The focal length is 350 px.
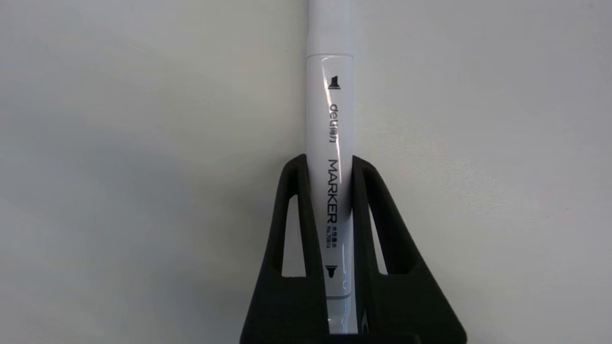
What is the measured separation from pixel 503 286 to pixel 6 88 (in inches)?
7.86

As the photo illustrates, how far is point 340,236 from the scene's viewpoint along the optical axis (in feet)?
0.385

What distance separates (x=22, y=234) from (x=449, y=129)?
0.164 meters

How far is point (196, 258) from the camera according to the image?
128 millimetres

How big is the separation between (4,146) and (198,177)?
0.071 m

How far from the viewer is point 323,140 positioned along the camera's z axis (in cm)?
11.7

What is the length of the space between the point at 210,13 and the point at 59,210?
92 mm

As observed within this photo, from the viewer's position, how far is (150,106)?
126 millimetres

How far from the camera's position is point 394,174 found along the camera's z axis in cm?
12.9

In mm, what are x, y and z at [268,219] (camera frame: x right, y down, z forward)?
(-14, 18, 128)

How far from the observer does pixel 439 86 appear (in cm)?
12.9

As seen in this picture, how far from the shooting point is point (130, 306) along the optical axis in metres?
0.127

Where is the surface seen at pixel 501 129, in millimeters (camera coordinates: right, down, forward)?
(73, -16, 130)

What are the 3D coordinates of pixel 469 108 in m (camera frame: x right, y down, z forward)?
(0.061, -0.024, 0.129)

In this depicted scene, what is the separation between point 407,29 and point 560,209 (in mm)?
90

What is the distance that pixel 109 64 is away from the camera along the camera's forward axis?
12.5 cm

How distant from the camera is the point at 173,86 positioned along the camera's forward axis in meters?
0.126

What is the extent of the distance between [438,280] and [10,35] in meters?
0.181
